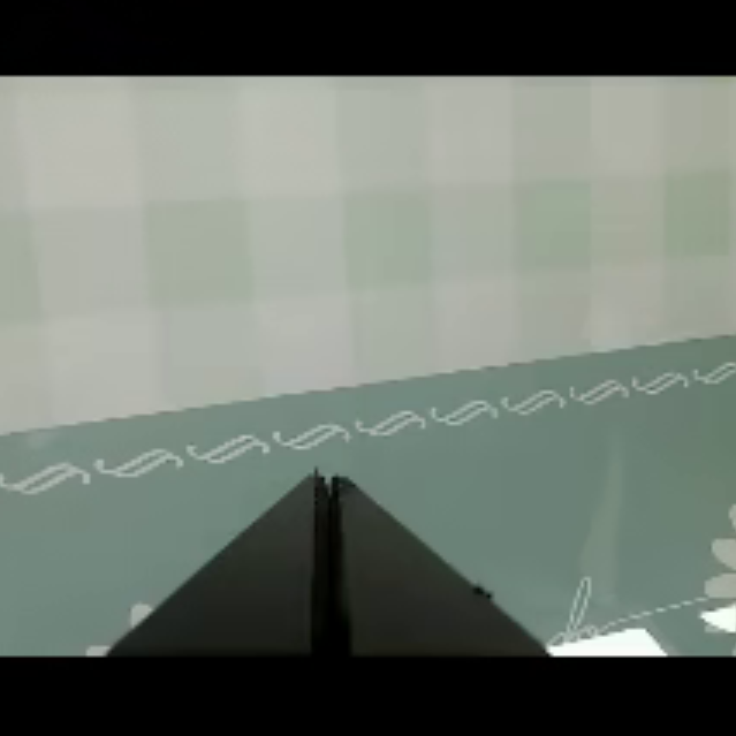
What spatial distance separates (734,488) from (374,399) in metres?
0.199

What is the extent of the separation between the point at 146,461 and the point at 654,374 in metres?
0.234

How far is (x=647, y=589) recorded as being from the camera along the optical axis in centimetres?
40.3

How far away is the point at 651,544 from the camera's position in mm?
401

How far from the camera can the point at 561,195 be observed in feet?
1.193

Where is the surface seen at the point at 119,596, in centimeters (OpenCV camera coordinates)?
(-9.5, 8.7, 31.4)

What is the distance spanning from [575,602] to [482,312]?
14.6 cm

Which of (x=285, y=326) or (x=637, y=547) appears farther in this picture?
(x=637, y=547)

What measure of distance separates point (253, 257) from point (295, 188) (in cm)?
3.1

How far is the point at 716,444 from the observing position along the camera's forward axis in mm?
409

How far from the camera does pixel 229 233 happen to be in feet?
1.031

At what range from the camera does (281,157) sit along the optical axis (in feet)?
1.044

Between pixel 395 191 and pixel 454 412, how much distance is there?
0.315ft

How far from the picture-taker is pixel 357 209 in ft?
1.086

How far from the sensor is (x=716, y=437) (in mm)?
409

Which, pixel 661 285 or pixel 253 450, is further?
pixel 661 285

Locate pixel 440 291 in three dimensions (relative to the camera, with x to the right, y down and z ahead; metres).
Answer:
(0.030, -0.032, 0.348)

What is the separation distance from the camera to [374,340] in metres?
0.340

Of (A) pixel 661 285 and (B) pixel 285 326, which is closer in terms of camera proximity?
(B) pixel 285 326

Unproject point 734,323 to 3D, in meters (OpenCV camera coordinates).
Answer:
(0.176, -0.022, 0.405)

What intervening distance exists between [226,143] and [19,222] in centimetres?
8.0
